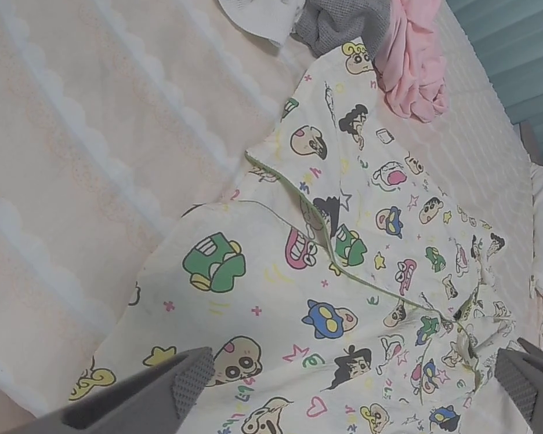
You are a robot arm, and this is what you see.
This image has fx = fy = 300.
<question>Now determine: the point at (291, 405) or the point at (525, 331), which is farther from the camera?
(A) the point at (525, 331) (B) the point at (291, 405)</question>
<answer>(A)</answer>
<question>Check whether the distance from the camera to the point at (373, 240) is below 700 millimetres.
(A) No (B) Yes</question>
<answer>(B)</answer>
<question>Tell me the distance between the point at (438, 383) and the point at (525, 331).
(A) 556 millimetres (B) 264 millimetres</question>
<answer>(A)</answer>
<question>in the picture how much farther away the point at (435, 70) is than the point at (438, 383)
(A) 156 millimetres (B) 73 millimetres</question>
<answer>(B)</answer>
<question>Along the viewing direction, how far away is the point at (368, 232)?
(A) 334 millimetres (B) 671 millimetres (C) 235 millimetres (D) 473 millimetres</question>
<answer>(A)</answer>
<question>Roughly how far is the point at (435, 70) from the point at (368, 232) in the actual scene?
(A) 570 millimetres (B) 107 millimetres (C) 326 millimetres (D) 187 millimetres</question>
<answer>(C)</answer>
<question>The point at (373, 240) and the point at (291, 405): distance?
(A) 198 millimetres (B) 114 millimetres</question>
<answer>(A)</answer>
